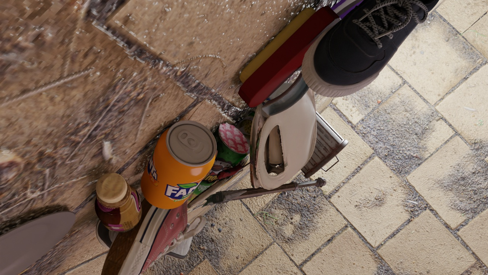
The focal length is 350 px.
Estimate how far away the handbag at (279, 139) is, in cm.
67.5
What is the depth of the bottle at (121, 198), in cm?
46.1
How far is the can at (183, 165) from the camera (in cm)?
49.7
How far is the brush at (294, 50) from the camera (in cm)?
49.9
